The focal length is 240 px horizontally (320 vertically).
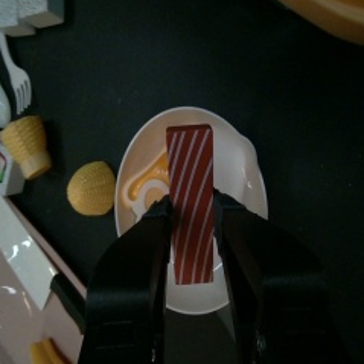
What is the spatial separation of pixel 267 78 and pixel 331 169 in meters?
0.071

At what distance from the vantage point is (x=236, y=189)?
0.198 meters

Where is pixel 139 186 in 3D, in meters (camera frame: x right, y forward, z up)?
(-0.037, 0.207, -0.003)

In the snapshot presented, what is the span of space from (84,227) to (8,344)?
18.8cm

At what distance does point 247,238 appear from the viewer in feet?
0.298

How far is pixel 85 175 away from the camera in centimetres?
22.8

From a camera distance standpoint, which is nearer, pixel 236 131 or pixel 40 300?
pixel 236 131

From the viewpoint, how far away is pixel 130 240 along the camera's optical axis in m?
0.094

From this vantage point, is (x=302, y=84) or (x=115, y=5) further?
(x=115, y=5)

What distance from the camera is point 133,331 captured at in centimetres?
7.0

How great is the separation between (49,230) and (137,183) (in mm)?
148

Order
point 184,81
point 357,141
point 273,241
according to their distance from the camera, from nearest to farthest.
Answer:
point 273,241 → point 357,141 → point 184,81

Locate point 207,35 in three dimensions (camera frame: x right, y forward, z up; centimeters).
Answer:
(2.2, 20.3, 9.4)

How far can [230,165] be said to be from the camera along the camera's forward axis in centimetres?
19.8

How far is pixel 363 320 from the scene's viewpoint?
0.581 ft

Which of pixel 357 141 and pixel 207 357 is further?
pixel 207 357

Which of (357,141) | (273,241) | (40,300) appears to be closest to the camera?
(273,241)

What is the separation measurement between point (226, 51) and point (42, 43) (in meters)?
0.214

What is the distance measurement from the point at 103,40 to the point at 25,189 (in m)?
0.171

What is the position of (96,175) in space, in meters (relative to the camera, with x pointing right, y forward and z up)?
(-0.083, 0.231, 0.004)

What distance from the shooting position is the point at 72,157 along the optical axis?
10.34 inches

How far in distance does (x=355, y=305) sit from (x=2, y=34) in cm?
40.7

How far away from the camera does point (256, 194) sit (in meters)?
0.185
